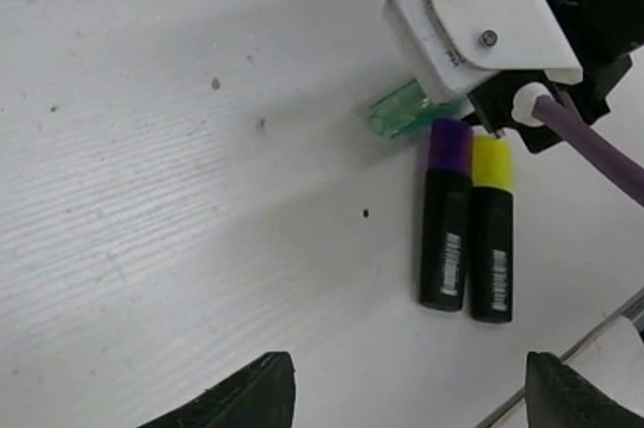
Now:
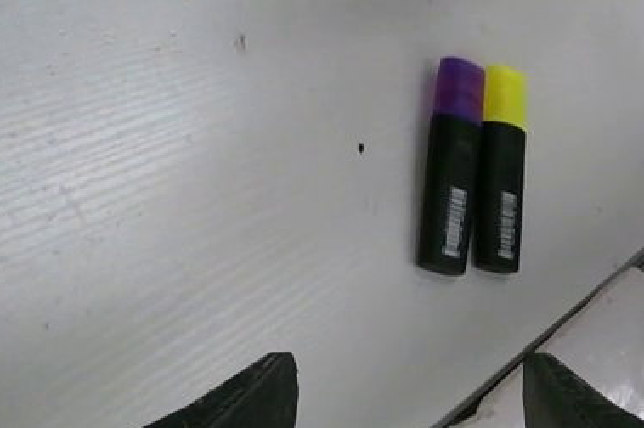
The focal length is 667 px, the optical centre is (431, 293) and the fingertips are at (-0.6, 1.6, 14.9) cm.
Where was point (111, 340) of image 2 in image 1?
[146, 385]
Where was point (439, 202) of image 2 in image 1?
[436, 247]
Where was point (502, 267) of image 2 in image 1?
[496, 318]
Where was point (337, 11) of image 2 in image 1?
[346, 99]
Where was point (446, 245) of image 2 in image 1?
[444, 285]
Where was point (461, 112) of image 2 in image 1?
[454, 166]
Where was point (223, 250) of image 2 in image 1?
[244, 305]
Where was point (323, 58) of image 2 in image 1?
[332, 136]
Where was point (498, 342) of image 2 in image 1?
[493, 385]
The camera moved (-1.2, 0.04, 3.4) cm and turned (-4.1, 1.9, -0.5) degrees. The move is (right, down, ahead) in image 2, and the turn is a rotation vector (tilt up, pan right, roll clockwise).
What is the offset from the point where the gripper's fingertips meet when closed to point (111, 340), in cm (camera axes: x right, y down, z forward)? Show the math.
In image 1: (146, 385)
Lens distortion: small, but the parallax is too slight for a reliable depth
Depth by eye ≈ 22.7 cm
Right of the camera = (x - centre x) * depth / focal length = (111 - 431) * 22.7 / 667 = -10.9 cm
Down from the camera = (y - centre y) * depth / focal length = (340 - 293) * 22.7 / 667 = 1.6 cm
From the fingertips = (right, down, depth) - fingertips = (-10.9, 1.6, 22.7) - (-0.6, 1.6, 14.9) = (-10.3, 0.0, 7.8) cm
Would the fingertips close on that exact spot? no
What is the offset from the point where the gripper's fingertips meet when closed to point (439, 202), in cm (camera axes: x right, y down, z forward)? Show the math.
In image 1: (436, 247)
Lens distortion: small
With the camera's turn undone = (436, 247) rotated by (4.1, -1.9, 0.5) degrees = (414, 199)
Shift in x = 414 - 439 = -25 px
Pixels from centre = 414 - 431 = -17 px
Depth = (focal length * move right - pixels from centre * move ahead) / shift = (667 * (-1.2) - (-17) * 3.4) / (-25) = (-800.4 - (-57.8)) / (-25) = -742.6 / (-25) = 29.7 cm
Right of the camera = (x - centre x) * depth / focal length = (439 - 431) * 29.7 / 667 = 0.4 cm
Down from the camera = (y - centre y) * depth / focal length = (202 - 293) * 29.7 / 667 = -4.1 cm
From the fingertips = (right, down, depth) - fingertips = (0.4, -4.1, 29.7) - (-0.6, 1.6, 14.9) = (1.0, -5.7, 14.8) cm
Would the fingertips close on that exact spot? no
